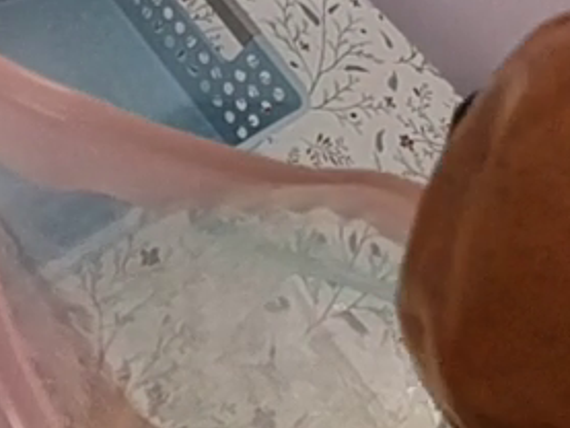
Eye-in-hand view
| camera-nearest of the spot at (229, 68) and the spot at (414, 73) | spot at (229, 68) |
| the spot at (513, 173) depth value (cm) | 6.2 |
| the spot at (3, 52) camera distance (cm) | 44.1 |
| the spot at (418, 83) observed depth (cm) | 72.7 |
